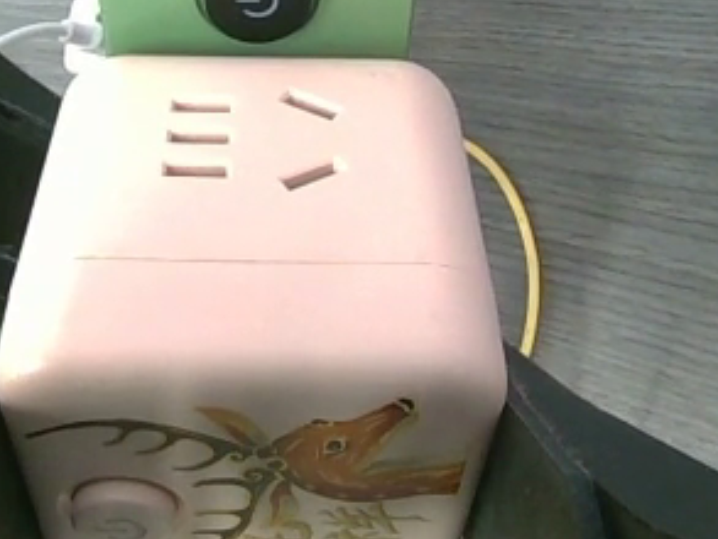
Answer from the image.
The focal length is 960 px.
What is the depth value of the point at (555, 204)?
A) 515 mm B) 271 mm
B) 271 mm
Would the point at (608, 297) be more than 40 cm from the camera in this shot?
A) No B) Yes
A) No
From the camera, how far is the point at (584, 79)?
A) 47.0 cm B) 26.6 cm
B) 26.6 cm
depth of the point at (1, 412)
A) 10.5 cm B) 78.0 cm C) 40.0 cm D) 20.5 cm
A) 10.5 cm
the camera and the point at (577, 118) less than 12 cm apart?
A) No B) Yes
A) No
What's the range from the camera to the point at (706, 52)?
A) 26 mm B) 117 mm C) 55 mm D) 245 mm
D) 245 mm
